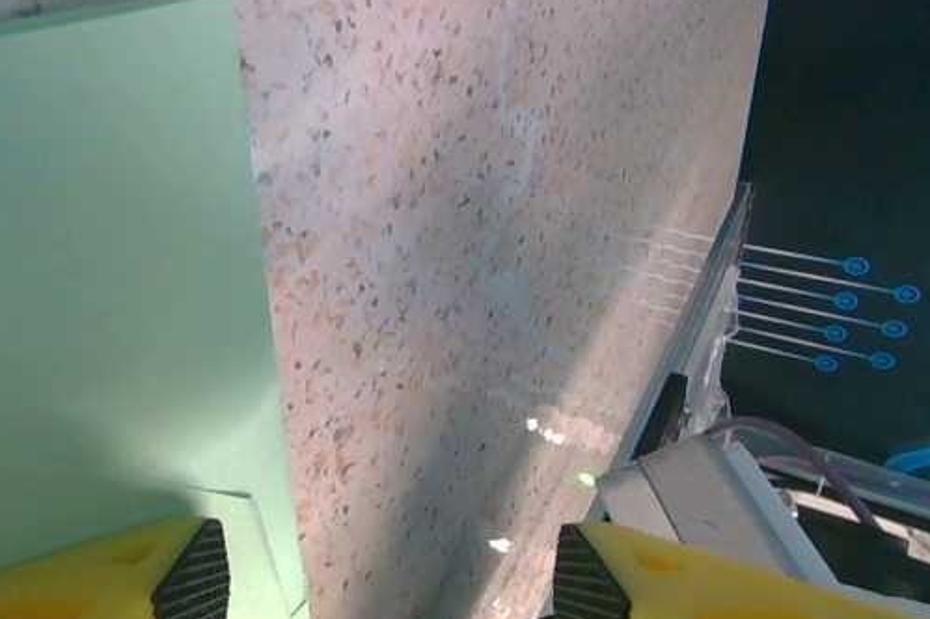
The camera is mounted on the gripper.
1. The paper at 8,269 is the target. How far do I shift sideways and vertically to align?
3.6 centimeters left; 4.4 centimeters up
